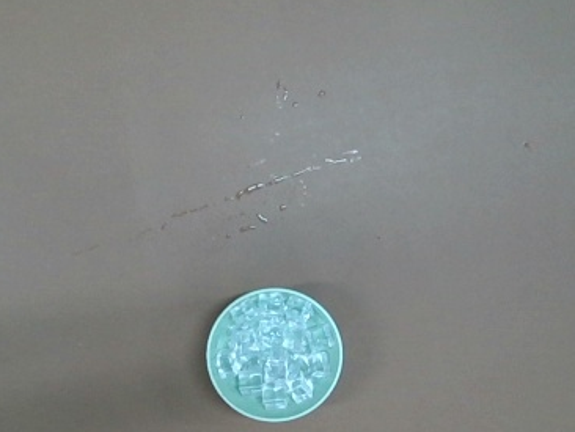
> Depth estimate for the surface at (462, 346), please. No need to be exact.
26 inches.
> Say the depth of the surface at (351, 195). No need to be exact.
25 inches.
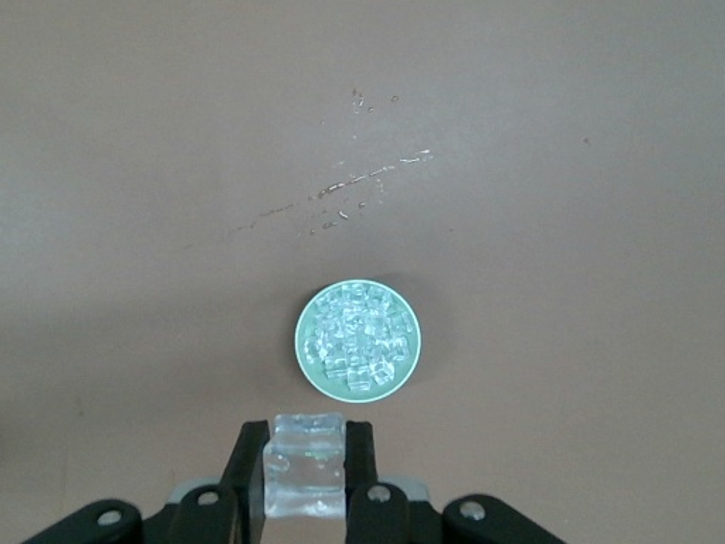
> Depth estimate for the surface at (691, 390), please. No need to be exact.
26 inches.
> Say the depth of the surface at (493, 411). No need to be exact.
26 inches.
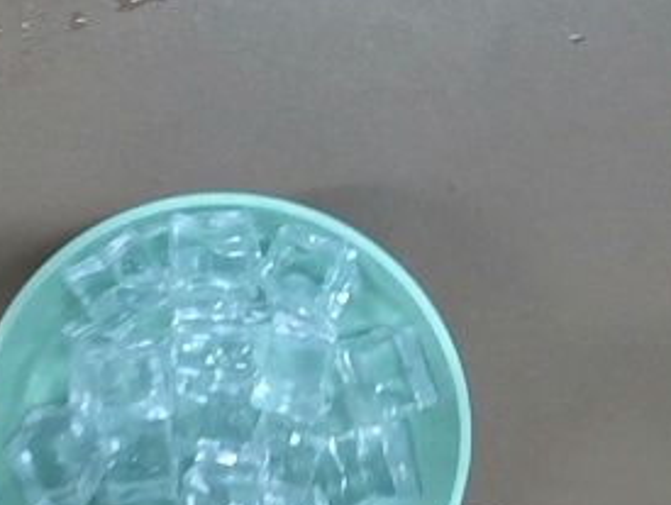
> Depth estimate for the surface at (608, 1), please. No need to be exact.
12 inches.
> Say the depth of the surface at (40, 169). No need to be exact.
11 inches.
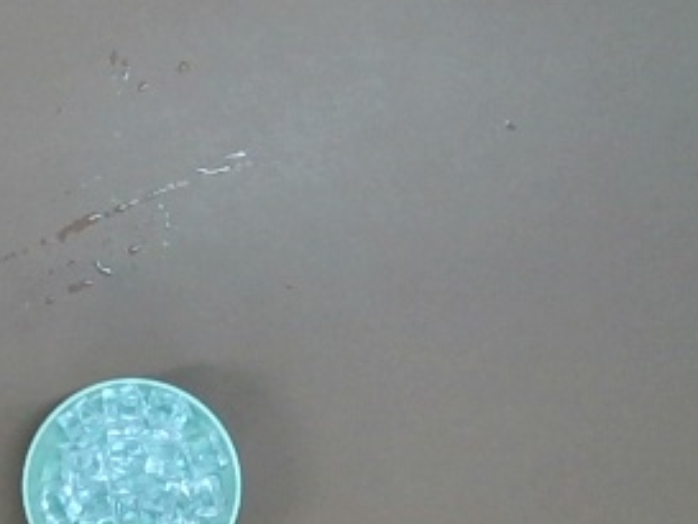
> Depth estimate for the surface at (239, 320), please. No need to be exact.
26 inches.
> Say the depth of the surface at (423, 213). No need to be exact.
27 inches.
